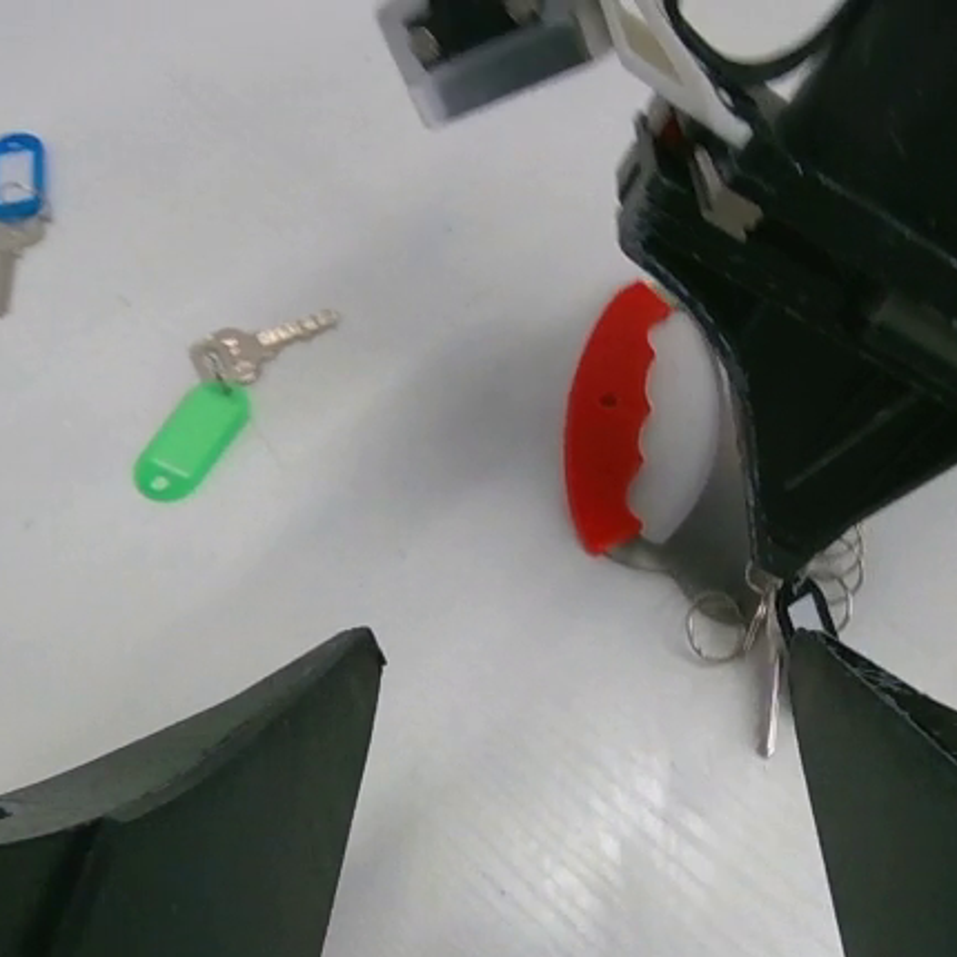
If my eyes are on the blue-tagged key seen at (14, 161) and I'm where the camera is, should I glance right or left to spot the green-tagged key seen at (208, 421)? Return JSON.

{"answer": "right"}

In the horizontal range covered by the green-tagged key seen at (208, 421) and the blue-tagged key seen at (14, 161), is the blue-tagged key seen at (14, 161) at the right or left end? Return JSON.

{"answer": "left"}

